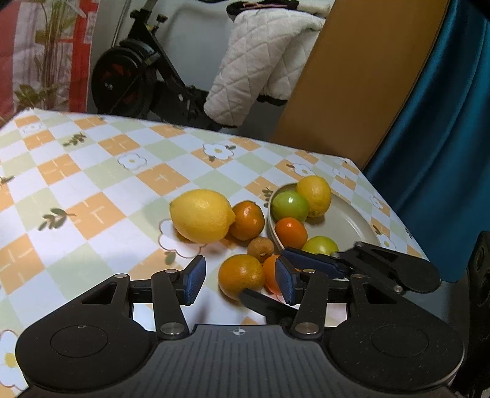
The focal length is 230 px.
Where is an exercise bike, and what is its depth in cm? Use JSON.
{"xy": [137, 73], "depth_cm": 88.6}
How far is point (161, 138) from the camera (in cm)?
37.2
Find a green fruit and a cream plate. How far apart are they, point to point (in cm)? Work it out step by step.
Green fruit: at (290, 206), depth ≈ 28.2 cm
Cream plate: at (352, 225), depth ≈ 35.0 cm
Offset across the image ≈ 12.8 cm
Depth offset = 35.0 - 28.2 = 6.8 cm
Total distance = √(offset across the image² + depth offset²) = √(12.8² + 6.8²) = 14.5 cm
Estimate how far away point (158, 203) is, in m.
0.266
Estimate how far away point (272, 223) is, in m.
0.263
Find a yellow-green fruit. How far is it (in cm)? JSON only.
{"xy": [320, 245], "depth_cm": 23.8}
